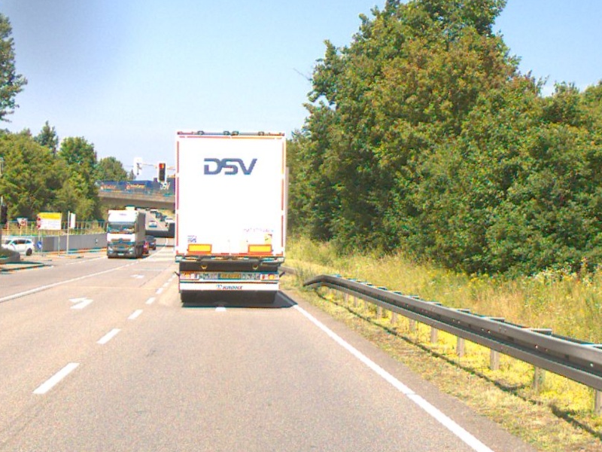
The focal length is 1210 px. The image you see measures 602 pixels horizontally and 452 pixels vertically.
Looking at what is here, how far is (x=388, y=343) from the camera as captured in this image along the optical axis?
18670mm

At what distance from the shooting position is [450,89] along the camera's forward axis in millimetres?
48202

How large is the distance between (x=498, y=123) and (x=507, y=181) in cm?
173

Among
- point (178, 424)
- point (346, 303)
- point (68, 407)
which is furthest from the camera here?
point (346, 303)

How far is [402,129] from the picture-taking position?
4613 centimetres

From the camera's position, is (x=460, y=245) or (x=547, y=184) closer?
(x=547, y=184)

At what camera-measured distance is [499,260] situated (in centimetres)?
2877

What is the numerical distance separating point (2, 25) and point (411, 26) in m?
25.1

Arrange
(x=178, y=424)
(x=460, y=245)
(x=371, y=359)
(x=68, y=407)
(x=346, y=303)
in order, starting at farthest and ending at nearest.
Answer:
(x=460, y=245), (x=346, y=303), (x=371, y=359), (x=68, y=407), (x=178, y=424)

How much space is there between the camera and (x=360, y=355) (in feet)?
55.7

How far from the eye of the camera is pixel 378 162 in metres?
51.1

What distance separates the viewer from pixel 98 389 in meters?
12.4

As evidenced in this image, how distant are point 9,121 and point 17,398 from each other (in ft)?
183

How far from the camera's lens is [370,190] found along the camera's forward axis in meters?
55.4

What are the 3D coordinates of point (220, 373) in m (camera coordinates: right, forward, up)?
(-0.95, 14.21, -1.64)

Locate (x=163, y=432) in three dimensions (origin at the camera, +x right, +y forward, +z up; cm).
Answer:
(-110, 964, -157)

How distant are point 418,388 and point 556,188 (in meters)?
15.7

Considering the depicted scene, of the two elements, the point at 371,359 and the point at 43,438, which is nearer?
the point at 43,438

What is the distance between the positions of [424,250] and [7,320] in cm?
2104

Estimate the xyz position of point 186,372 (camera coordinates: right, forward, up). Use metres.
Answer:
(-1.33, 14.14, -1.63)

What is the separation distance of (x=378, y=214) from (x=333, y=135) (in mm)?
9515

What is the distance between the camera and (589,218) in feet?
90.5

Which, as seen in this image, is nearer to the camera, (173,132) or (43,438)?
(43,438)
